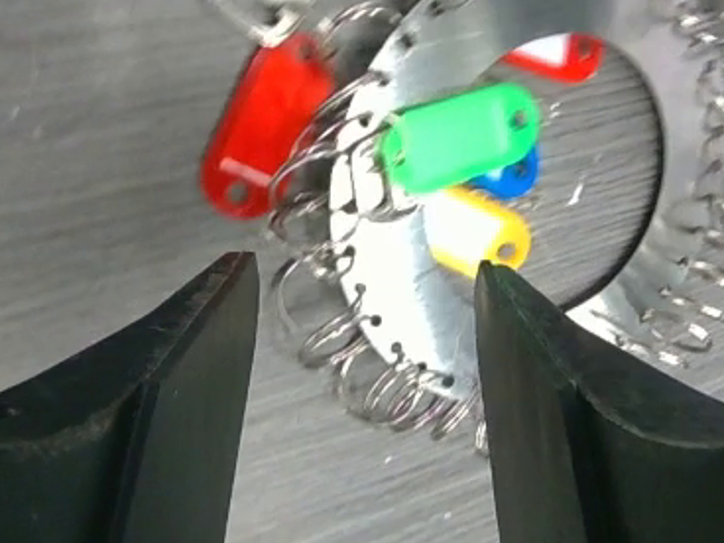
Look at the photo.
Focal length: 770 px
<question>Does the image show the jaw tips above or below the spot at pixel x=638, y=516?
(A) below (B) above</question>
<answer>(B) above</answer>
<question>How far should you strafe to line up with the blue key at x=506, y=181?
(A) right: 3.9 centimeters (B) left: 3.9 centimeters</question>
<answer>(A) right: 3.9 centimeters</answer>
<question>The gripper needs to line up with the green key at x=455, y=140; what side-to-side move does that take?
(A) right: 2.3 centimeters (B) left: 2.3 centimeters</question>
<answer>(A) right: 2.3 centimeters</answer>
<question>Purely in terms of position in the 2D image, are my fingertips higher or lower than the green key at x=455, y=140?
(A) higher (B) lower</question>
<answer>(B) lower</answer>
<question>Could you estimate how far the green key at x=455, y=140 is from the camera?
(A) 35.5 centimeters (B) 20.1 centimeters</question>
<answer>(B) 20.1 centimeters</answer>
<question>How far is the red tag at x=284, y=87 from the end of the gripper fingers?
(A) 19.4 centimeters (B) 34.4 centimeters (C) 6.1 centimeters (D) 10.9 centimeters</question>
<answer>(C) 6.1 centimeters</answer>
